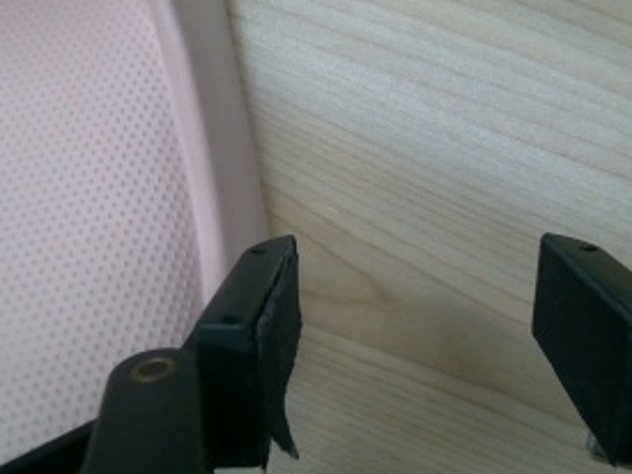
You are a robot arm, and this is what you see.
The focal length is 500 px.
sensor-to-point (584, 463) distance: 0.118 m.
estimated depth of point (469, 106): 0.134 m.
point (481, 406) distance from viewpoint: 0.123 m.
camera range to point (334, 360): 0.128 m.
point (304, 118) camera range: 0.138 m.
point (359, 166) z distance from camera: 0.134 m.
point (525, 274) z-depth: 0.126 m.
